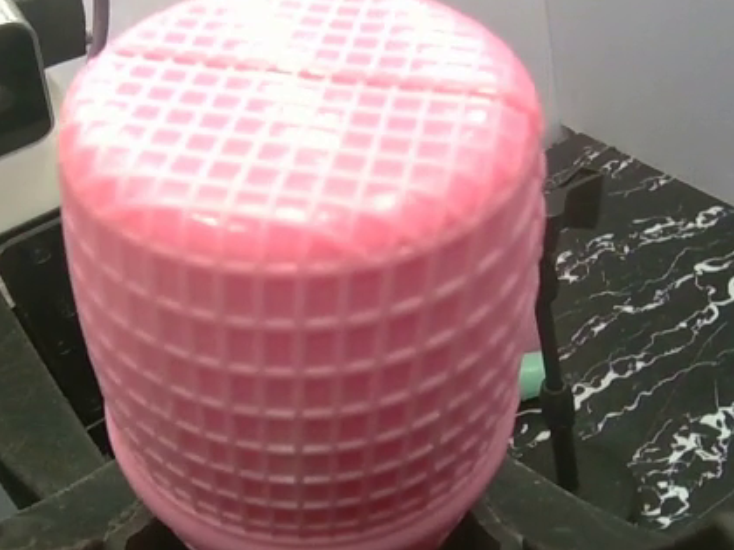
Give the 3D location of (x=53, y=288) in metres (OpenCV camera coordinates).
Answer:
(-0.075, 0.003, 0.158)

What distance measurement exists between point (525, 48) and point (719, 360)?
0.53m

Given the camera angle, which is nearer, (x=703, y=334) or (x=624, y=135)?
(x=703, y=334)

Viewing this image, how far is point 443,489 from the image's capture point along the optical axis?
0.08 metres

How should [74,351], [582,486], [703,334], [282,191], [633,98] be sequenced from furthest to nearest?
[633,98]
[703,334]
[74,351]
[582,486]
[282,191]

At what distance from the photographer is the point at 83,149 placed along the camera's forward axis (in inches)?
2.51

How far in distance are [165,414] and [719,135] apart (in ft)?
2.85

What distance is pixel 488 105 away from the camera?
0.226 ft

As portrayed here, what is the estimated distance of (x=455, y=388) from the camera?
71 millimetres

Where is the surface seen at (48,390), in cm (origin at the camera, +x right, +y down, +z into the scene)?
(-6.9, 2.5, 14.3)

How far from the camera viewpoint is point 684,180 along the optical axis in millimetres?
891

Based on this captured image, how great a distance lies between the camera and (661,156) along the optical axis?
912 mm

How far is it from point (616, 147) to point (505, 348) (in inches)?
38.90

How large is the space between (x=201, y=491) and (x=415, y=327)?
3.3cm

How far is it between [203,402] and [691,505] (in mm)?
59

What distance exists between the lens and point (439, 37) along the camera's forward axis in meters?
0.08

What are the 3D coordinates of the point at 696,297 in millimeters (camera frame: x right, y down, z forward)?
(343, 24, 734)

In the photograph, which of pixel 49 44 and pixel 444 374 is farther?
pixel 49 44

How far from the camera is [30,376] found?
0.14 m

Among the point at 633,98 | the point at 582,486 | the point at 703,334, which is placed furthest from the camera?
the point at 633,98

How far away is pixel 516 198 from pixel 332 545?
0.149 ft

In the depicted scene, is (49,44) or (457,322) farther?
(49,44)

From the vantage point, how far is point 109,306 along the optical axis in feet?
0.21
